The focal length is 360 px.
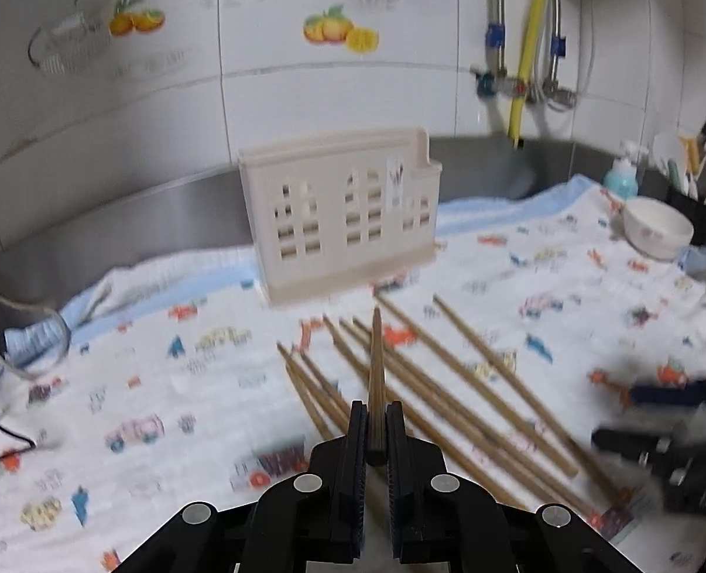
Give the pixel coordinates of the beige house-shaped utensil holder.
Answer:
[343, 217]

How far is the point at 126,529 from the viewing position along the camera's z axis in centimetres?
15.1

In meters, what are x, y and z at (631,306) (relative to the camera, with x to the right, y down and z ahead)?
(0.303, 0.015, 0.310)

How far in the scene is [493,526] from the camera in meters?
0.06

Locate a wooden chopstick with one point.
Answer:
(376,364)

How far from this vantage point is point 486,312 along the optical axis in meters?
0.31

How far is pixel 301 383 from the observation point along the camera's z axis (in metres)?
0.25

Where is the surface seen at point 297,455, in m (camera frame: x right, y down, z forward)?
(-0.036, 0.103, 0.205)

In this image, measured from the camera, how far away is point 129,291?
35.0 cm

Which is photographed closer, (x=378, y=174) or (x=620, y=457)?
(x=620, y=457)

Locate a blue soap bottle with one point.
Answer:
(622, 176)

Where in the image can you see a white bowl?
(658,228)

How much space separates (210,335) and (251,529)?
27.0cm

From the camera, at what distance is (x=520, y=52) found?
462 mm

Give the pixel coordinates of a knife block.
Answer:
(692, 216)

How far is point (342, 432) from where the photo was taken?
21.7 centimetres

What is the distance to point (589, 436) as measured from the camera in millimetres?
193

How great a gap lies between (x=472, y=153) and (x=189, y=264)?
0.43m

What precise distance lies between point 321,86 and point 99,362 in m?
0.39

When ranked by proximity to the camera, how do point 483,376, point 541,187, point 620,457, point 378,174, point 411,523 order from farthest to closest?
point 541,187 → point 378,174 → point 483,376 → point 620,457 → point 411,523

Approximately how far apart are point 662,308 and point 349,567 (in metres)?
0.41

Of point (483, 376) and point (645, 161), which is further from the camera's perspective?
point (645, 161)
